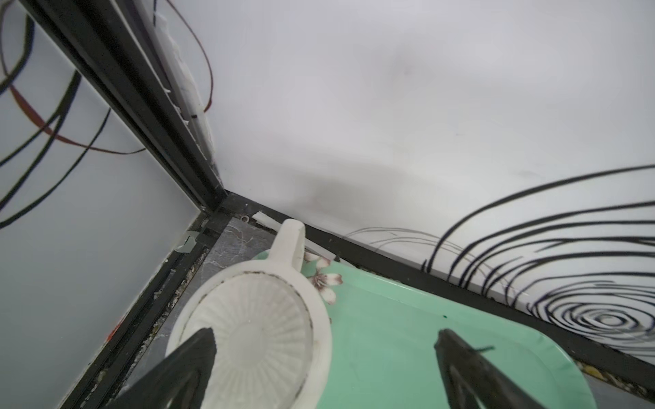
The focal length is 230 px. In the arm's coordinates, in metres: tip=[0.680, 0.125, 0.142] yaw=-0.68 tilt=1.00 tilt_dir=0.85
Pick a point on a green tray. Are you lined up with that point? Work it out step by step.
Green tray: at (387, 318)
Going straight down, the gripper lands at: (319, 343)
Offset right in the picture: about 0.068 m
Offset up in the picture: about 0.021 m
Picture right, in the arm's axes = (cos(yaw), sin(yaw)) = (cos(-0.68), sin(-0.68)) = (0.778, -0.629)
Picture up, in the arm's axes = (-sin(yaw), cos(yaw)) = (0.629, 0.778)
Move = offset right * picture right + offset up * picture up = 0.068 * (0.778, -0.629) + 0.021 * (0.629, 0.778) = (0.066, -0.026) m
Target = tip + move = (0.680, 0.125) + (0.066, -0.026) = (0.746, 0.099) m
Distance to move = sqrt(0.066^2 + (-0.026)^2) = 0.071 m
Lined up (within 0.02 m)? 0.071 >= 0.02, so no
